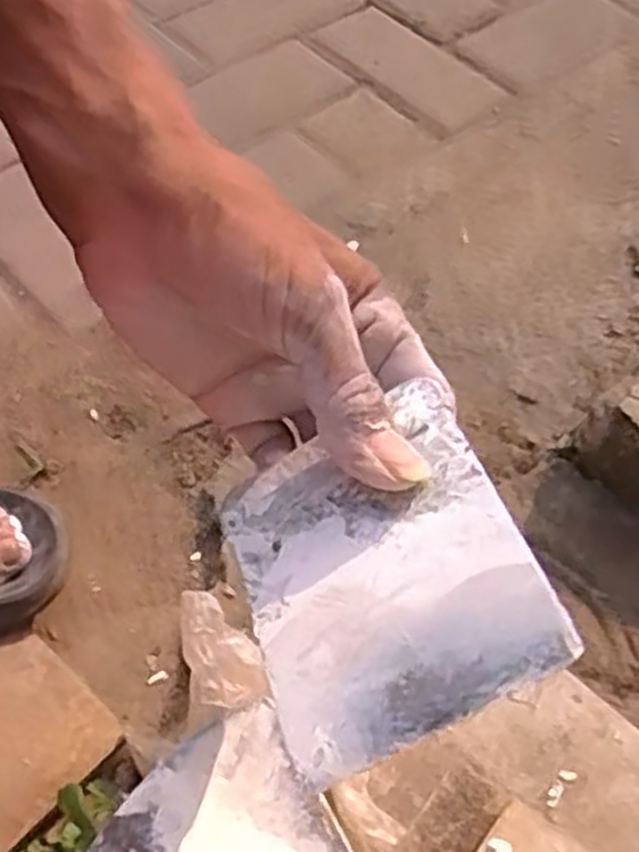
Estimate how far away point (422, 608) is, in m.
0.246
